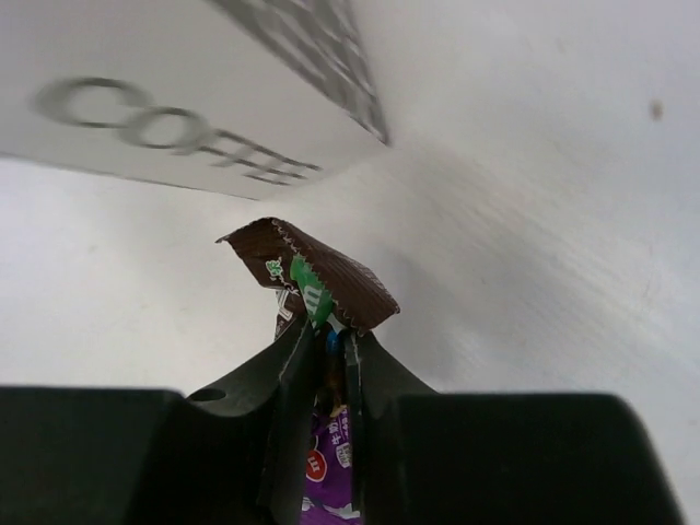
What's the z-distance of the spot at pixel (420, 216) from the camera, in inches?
It's about 9.2 inches away.
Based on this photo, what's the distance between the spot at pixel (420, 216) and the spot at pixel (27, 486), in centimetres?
About 21.7 centimetres apart.
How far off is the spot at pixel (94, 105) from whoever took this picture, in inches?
Close to 4.7 inches.
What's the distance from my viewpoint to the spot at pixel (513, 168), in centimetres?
Around 21.5 centimetres.
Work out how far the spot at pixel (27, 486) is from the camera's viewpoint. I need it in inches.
The spot at pixel (27, 486) sits about 1.2 inches away.
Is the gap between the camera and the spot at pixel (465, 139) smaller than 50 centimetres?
yes
